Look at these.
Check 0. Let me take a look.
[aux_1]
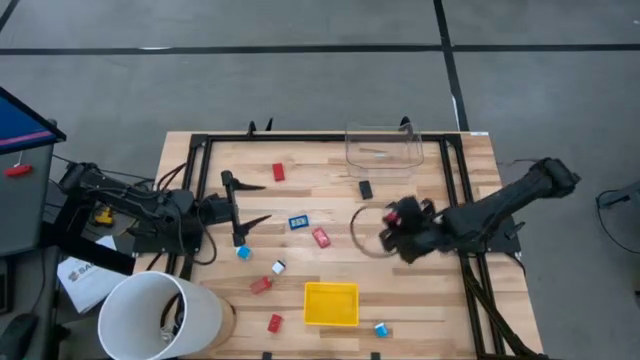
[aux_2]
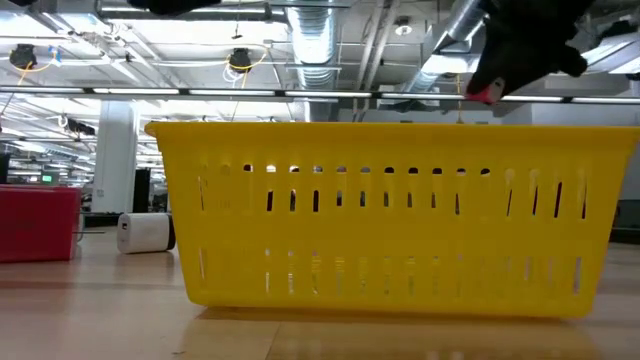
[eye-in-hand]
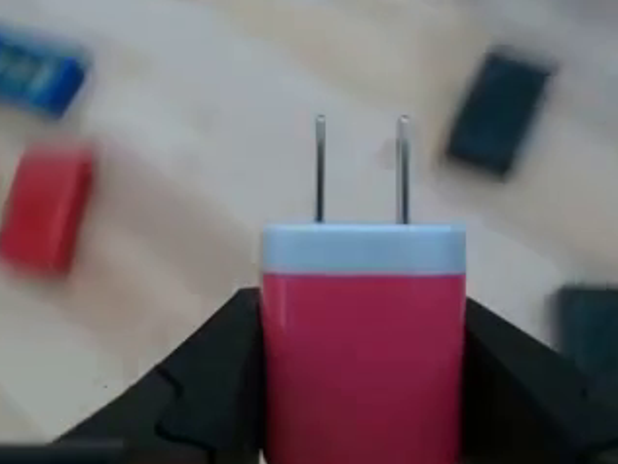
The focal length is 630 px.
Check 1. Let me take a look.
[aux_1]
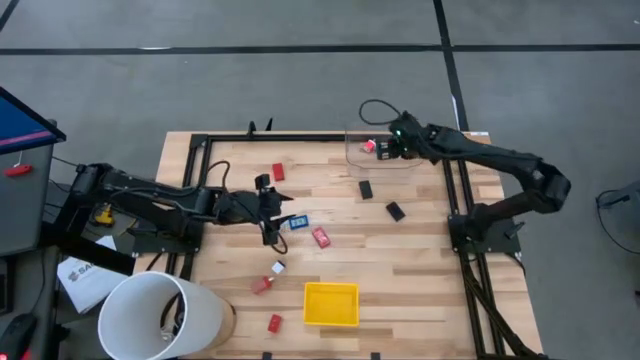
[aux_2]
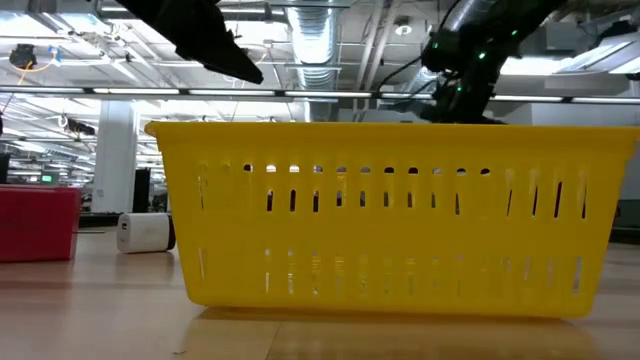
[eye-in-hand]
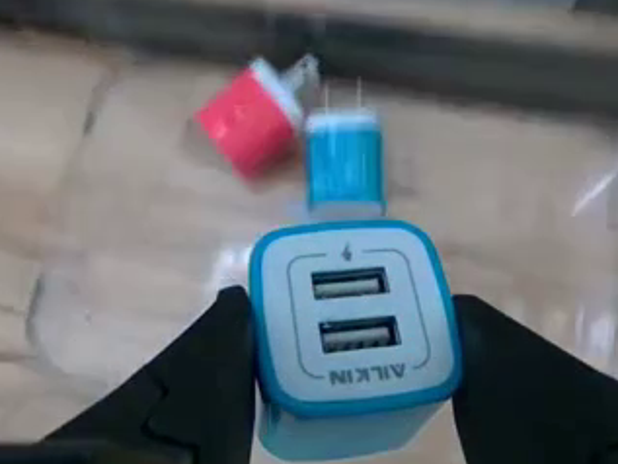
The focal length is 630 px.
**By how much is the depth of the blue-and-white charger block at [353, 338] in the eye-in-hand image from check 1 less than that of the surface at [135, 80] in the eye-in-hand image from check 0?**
249 millimetres.

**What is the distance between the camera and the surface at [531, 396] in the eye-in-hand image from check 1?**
73 millimetres.

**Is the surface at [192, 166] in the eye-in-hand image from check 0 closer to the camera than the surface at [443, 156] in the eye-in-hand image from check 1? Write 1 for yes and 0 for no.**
0

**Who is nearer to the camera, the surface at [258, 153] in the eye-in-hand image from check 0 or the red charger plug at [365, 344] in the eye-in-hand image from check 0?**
The red charger plug at [365, 344] in the eye-in-hand image from check 0.

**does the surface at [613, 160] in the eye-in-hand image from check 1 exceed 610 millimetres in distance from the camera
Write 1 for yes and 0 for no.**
0

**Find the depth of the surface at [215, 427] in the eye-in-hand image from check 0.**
64 millimetres.

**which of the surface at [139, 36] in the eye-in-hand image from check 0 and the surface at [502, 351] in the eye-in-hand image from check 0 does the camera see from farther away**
The surface at [139, 36] in the eye-in-hand image from check 0.

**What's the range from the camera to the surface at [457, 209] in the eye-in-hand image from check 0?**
301 millimetres.

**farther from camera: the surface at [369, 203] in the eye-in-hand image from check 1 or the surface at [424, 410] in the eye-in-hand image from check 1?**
The surface at [369, 203] in the eye-in-hand image from check 1.

